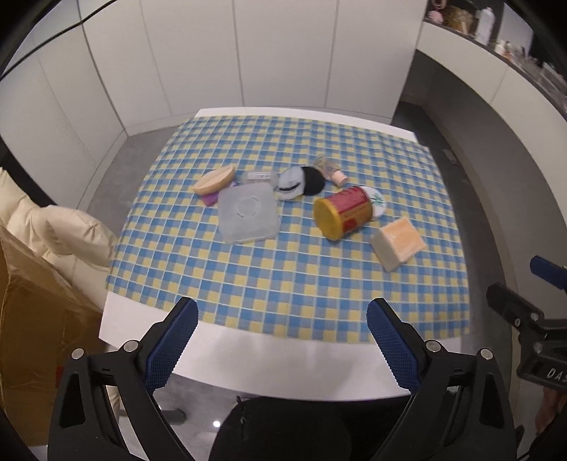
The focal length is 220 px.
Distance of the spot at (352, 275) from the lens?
about 27.1 centimetres
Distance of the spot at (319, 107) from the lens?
about 108.4 centimetres
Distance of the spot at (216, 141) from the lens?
about 39.0 centimetres
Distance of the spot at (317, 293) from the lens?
about 26.1 centimetres
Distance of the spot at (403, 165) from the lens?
about 36.9 centimetres
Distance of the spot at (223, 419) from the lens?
about 51.7 centimetres
